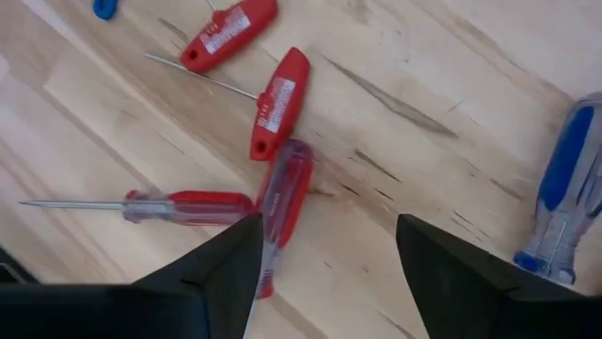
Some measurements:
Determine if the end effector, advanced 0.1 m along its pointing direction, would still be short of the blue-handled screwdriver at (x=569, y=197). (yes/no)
No
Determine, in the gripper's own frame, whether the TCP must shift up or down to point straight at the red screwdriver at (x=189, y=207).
It's down in the gripper's frame.
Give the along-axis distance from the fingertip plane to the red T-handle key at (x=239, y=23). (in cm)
12.2 cm from the fingertips.
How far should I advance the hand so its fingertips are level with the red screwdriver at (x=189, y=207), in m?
That'd be 0.092 m.
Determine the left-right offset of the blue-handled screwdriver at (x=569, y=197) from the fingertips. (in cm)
Close to 13.7 cm to the right.
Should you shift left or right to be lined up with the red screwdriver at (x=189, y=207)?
Left, that's it.
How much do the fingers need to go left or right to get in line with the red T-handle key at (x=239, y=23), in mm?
Looks like 52 mm to the left.
